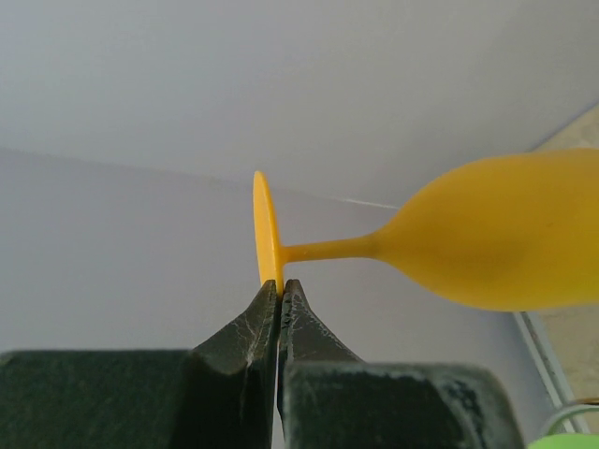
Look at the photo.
| depth gap the point at (81, 167) vs the point at (433, 240) | 21.4 cm |
| depth gap the point at (153, 258) vs the point at (3, 315) | 6.8 cm |
| estimated depth of the point at (25, 63) | 28.3 cm |
